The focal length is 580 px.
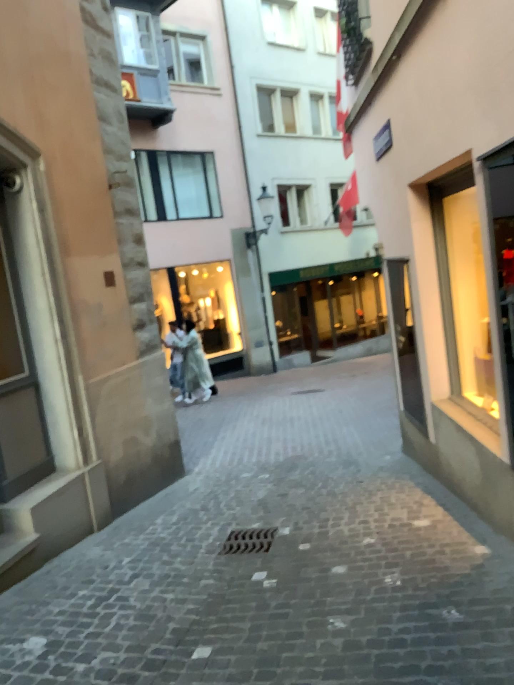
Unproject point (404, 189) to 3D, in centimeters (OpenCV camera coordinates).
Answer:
(114, -112, 445)

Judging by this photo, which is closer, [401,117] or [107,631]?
[107,631]

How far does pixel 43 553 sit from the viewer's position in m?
3.99

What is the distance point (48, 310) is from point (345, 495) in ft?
9.21

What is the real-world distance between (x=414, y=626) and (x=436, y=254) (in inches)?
115

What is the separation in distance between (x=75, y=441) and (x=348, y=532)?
2.22m

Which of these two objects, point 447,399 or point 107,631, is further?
point 447,399

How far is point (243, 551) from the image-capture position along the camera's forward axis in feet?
12.9

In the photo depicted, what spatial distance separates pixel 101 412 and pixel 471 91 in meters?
3.65

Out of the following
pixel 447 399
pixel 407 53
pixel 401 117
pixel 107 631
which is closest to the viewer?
pixel 107 631

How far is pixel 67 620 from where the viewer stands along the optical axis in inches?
121

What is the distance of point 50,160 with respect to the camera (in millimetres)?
4613

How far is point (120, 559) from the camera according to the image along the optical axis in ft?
12.8

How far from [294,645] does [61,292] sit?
10.2ft

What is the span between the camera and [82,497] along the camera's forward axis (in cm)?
450

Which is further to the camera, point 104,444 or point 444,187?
point 104,444

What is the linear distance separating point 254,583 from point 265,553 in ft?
1.54

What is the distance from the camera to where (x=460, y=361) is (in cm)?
453

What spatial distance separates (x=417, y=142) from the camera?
156 inches

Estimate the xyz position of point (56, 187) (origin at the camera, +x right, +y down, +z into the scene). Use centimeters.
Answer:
(-160, -119, 464)

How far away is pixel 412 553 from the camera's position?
11.2 ft

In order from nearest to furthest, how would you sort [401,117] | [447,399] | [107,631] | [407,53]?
[107,631] → [407,53] → [401,117] → [447,399]

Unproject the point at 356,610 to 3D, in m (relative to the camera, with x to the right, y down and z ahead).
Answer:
(0.49, 1.36, 2.85)
